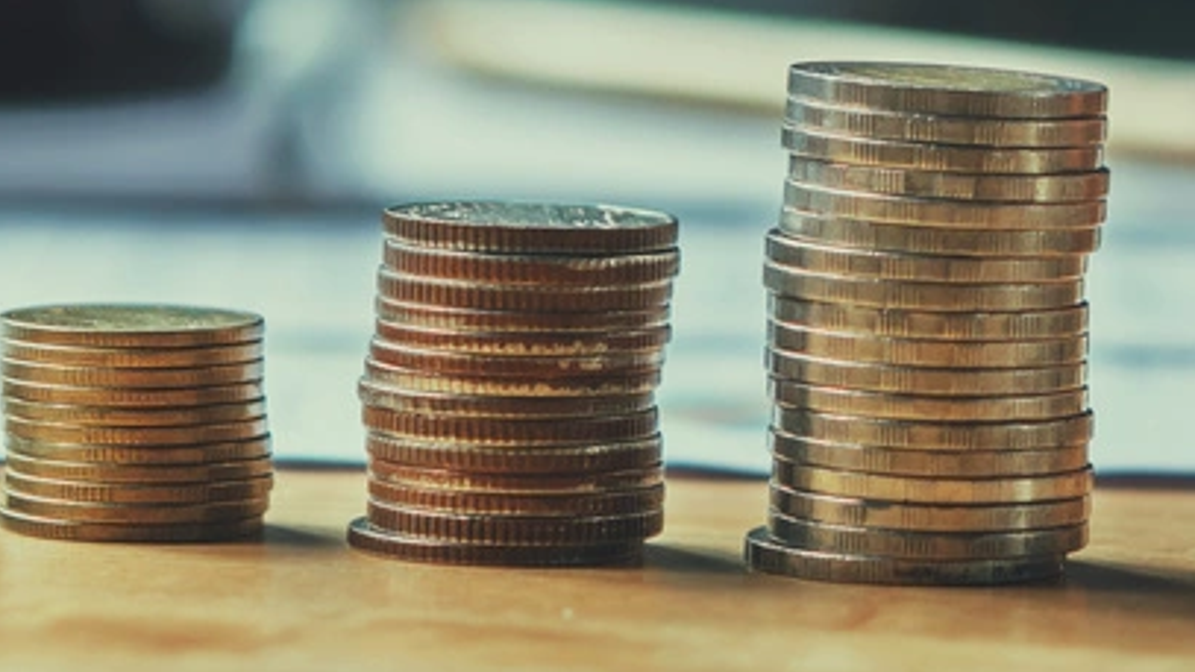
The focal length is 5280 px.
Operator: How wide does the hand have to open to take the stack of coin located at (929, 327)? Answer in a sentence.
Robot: The width across the stack of coin located at (929, 327) works out to 0.025 meters.
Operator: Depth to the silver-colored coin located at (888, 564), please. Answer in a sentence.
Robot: The photo places the silver-colored coin located at (888, 564) at a depth of 0.418 meters.
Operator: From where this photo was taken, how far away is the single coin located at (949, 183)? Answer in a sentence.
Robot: From where the picture was taken, the single coin located at (949, 183) is about 0.420 meters away.
